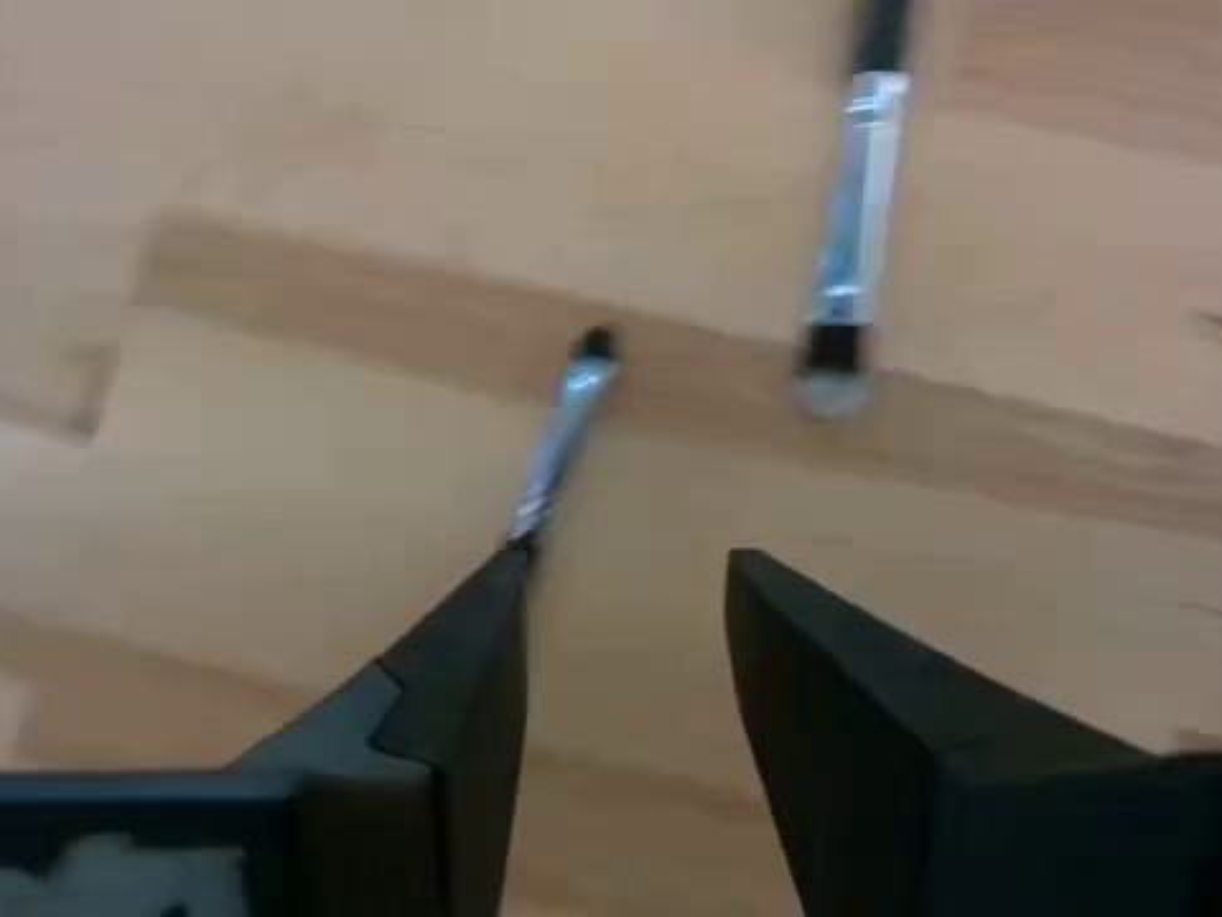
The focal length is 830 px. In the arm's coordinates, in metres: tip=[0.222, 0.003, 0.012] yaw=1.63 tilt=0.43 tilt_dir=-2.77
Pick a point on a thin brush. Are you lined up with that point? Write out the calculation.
Thin brush: pixel (561, 447)
Going straight down, the gripper lands at: (652, 573)
Offset right in the image ≈ -0.015 m
Offset up in the image ≈ 0.021 m
Image right, in the arm's axes = (cos(yaw), sin(yaw)) = (cos(1.63), sin(1.63)) = (-0.059, 0.998)
Image up, in the arm's axes = (-sin(yaw), cos(yaw)) = (-0.998, -0.059)
Move = offset right * image right + offset up * image up = -0.015 * (-0.059, 0.998) + 0.021 * (-0.998, -0.059) = (-0.020, -0.016) m
Target = tip + move = (0.222, 0.003) + (-0.020, -0.016) = (0.202, -0.013) m
Distance to move = sqrt((-0.020)^2 + (-0.016)^2) = 0.026 m
Lined up (within 0.02 m)? 0.026 >= 0.02, so no
